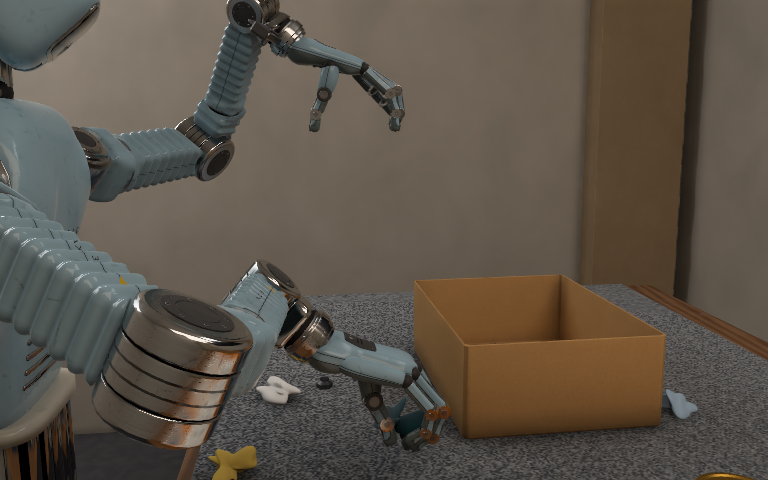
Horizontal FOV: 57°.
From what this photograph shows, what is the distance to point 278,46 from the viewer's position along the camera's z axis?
1.130m

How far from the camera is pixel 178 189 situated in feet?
8.416

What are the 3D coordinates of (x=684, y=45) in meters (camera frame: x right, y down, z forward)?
(1.088, -0.704, 2.568)

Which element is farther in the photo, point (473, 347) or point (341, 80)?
point (341, 80)

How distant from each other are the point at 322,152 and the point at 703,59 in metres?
1.440

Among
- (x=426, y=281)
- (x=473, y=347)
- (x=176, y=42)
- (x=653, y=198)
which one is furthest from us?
(x=653, y=198)

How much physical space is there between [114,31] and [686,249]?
2259 millimetres

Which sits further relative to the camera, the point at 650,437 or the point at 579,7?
the point at 579,7

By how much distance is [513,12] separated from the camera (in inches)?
102.19

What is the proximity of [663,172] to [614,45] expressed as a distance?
0.505 m

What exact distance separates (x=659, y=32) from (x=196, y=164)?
1948 mm

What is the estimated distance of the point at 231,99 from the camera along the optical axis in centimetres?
121.9

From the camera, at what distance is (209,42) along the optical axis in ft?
8.172

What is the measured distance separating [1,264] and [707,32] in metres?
2.621

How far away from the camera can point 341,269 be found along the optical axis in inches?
105.76

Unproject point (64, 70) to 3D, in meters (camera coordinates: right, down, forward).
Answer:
(-1.104, -0.586, 2.451)

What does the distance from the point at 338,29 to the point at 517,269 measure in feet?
3.702

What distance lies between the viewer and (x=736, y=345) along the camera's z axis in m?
1.400

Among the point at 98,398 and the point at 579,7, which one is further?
the point at 579,7

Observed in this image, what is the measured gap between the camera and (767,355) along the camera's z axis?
1.358 m

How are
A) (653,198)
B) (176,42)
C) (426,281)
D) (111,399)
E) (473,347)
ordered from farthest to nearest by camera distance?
(653,198) > (176,42) > (426,281) > (473,347) > (111,399)

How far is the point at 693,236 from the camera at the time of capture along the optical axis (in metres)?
2.706

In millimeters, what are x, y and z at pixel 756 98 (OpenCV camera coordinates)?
(1213, -461, 2310)
